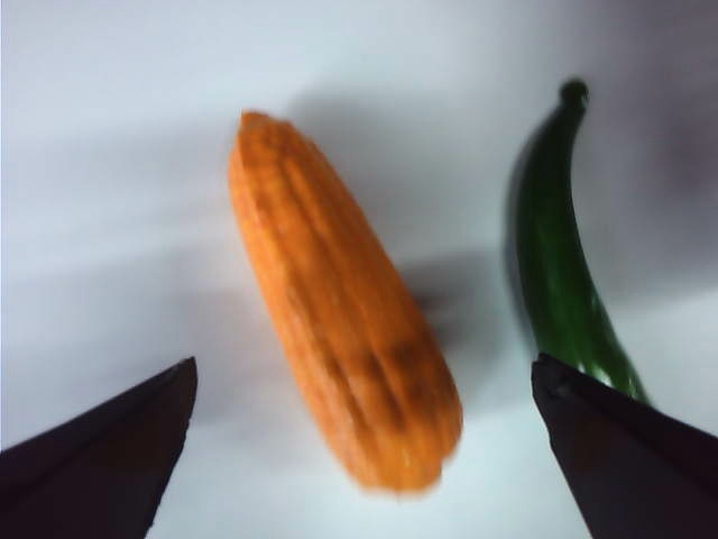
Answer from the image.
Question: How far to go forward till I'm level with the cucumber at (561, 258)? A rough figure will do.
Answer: 7 centimeters from the fingertips.

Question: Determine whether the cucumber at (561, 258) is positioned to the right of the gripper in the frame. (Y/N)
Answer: Y

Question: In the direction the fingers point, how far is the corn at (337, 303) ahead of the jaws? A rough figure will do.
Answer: That'd be 2 centimeters.

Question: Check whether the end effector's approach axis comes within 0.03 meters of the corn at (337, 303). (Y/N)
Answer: Y

